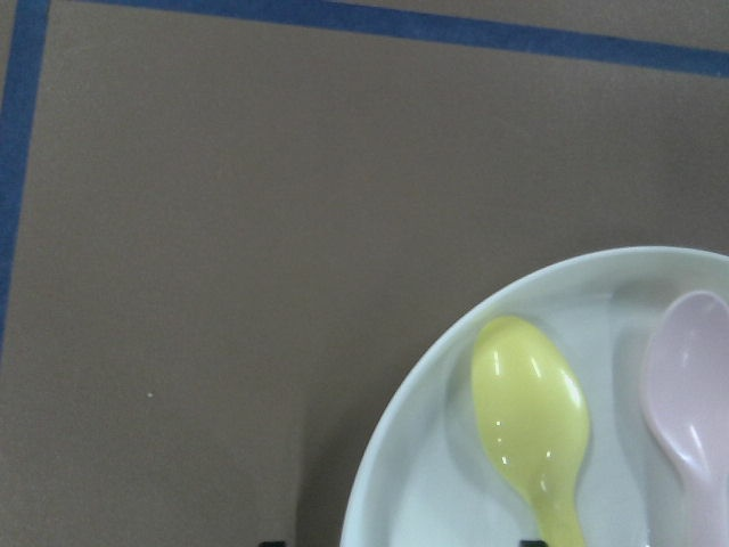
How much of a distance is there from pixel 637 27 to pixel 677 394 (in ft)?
0.414

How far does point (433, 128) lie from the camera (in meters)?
0.175

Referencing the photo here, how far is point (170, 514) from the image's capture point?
0.158m

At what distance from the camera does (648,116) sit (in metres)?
0.183

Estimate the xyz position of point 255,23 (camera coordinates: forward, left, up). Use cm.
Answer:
(17.3, 3.6, 8.2)

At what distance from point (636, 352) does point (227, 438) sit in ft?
0.432

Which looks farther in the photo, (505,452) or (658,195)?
(658,195)

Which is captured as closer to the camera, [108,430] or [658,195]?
[108,430]

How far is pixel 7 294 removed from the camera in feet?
0.520

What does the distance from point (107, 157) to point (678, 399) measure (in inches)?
7.65

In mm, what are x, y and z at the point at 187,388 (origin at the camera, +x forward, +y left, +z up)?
(162, 54, -34)

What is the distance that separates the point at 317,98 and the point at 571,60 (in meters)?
0.089

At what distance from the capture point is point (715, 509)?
0.164m

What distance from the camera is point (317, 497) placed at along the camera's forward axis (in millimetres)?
163

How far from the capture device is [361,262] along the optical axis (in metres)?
0.170

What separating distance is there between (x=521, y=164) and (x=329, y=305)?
3.13 inches

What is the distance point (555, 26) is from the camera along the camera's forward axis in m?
0.182

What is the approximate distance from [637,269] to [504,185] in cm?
4.9

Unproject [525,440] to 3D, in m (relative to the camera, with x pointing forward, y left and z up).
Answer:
(0.159, -0.048, -0.050)

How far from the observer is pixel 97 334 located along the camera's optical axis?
16.0 cm

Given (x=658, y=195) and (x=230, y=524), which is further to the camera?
(x=658, y=195)
